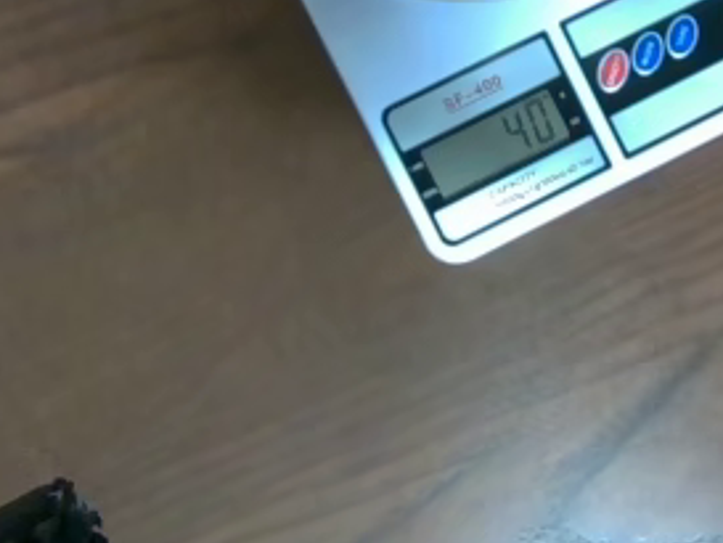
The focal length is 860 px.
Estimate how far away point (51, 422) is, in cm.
31.7
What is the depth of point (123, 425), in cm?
31.8
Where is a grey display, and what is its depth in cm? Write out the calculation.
Pixel: (523, 128)
Edge pixels: (431, 176), (559, 112)
Size in pixels = √((559 - 431)² + (176 - 112)²) = 143 px
Actual size ≈ 5.2 cm
Depth = focal length × actual size / size in pixels = 860 × 5.2 / 143 = 31.3 cm
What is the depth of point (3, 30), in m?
0.331
